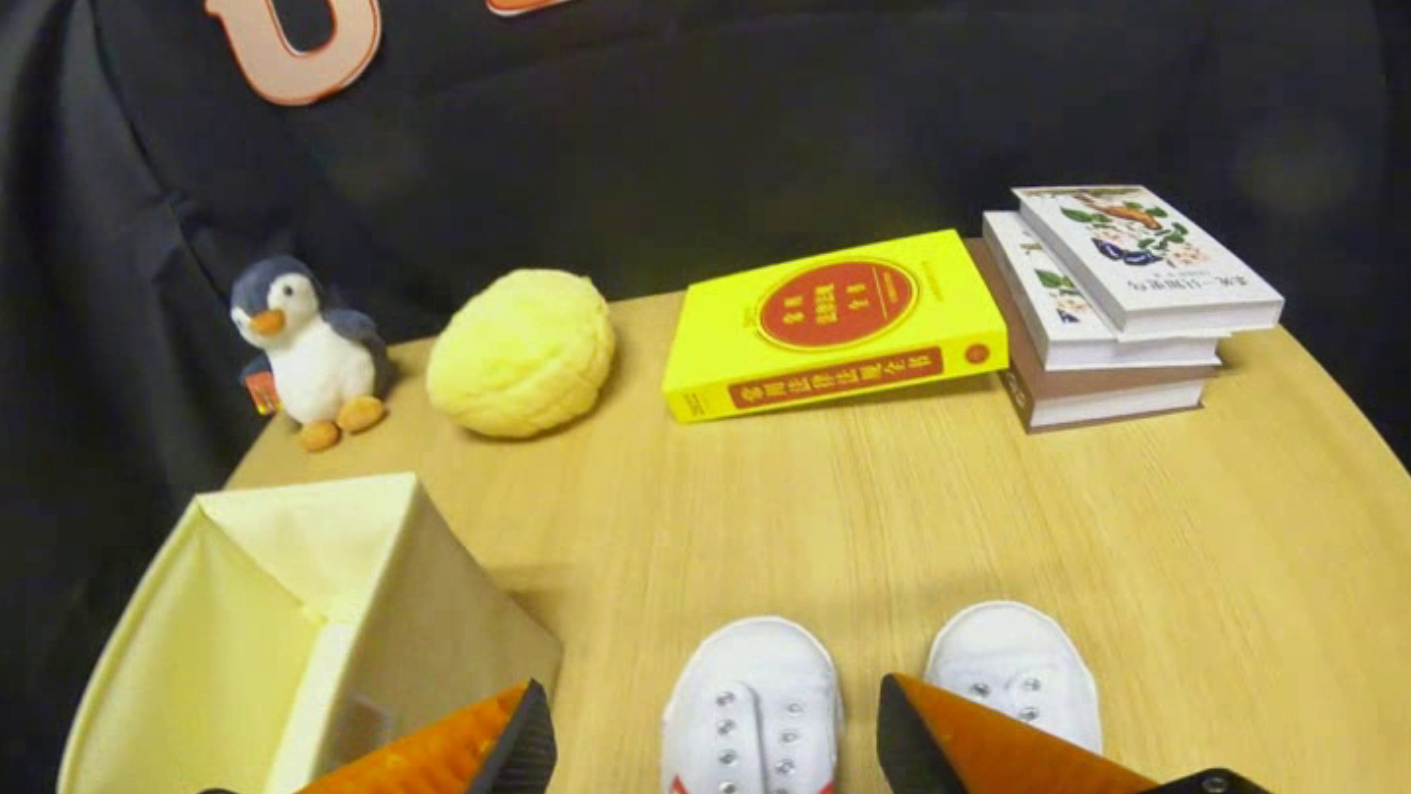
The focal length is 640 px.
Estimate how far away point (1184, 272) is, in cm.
38.1
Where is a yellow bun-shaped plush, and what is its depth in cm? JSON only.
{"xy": [521, 352], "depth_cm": 49.8}
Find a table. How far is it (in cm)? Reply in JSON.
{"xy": [1197, 563], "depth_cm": 30.5}
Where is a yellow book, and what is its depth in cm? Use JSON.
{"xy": [834, 323], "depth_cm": 49.0}
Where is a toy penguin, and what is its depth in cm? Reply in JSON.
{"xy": [309, 350], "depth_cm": 58.9}
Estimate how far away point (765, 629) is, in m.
0.301
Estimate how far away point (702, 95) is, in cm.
62.4
